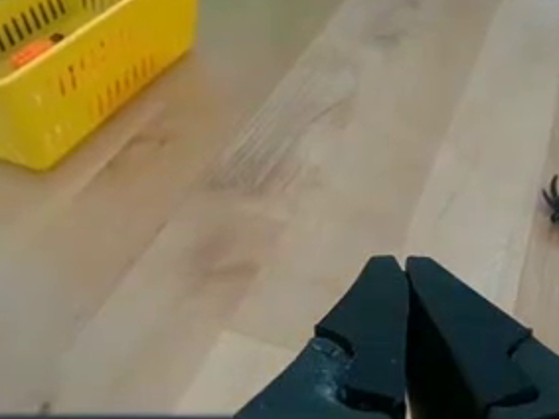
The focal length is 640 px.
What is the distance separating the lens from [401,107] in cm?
31.5

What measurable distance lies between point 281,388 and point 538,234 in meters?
0.208

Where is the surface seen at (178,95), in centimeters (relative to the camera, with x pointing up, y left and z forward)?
(5.9, 5.1, 33.6)

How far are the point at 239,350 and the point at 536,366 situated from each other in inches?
6.39

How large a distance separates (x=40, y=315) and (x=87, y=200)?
2.36 inches

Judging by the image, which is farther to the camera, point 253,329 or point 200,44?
point 200,44

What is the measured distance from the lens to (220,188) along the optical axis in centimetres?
28.1

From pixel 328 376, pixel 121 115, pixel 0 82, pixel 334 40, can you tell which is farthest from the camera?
pixel 334 40

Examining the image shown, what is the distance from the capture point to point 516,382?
0.062 meters

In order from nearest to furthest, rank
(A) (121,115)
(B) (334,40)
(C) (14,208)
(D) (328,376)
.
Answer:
(D) (328,376), (C) (14,208), (A) (121,115), (B) (334,40)

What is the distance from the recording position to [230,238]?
25.8cm

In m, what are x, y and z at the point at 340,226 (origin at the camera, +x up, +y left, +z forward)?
(-0.007, -0.025, 0.258)

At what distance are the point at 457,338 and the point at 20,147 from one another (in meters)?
0.249

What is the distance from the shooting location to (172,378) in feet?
0.702

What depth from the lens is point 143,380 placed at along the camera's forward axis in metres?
0.214

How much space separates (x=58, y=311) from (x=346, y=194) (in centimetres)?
12.1

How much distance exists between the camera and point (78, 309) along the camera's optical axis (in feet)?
0.782

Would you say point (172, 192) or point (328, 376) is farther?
point (172, 192)

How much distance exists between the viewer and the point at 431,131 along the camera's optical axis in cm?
29.9

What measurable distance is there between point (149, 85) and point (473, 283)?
0.663 ft

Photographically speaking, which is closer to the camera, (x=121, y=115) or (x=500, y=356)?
(x=500, y=356)

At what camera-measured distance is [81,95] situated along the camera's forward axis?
29.4cm

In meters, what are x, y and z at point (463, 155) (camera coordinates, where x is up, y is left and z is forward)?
(0.025, -0.084, 0.285)
